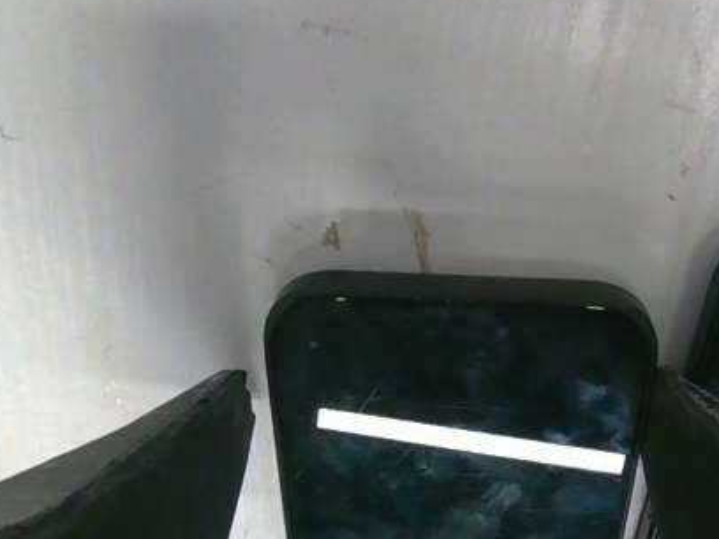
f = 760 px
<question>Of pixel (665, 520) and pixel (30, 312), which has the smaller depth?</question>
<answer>Pixel (665, 520)</answer>
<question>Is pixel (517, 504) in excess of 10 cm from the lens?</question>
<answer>Yep</answer>
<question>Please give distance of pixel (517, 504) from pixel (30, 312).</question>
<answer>10.6 cm</answer>
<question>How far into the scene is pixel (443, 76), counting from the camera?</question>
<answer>12.7 cm</answer>
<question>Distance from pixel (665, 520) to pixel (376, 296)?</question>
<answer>6.6 cm</answer>
